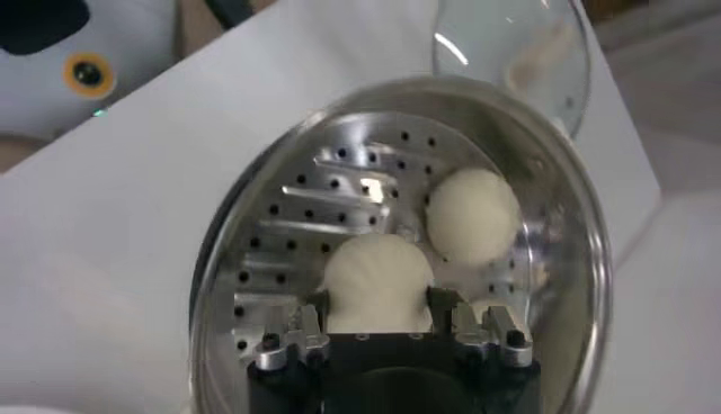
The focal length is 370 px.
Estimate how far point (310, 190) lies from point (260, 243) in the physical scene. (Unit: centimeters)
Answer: 4.9 cm
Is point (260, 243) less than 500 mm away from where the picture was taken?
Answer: yes
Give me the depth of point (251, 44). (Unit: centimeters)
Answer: 38.5 cm
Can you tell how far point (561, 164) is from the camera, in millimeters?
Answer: 265 mm
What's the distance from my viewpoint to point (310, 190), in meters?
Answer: 0.260 m
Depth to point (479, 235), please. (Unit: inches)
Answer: 10.8 in
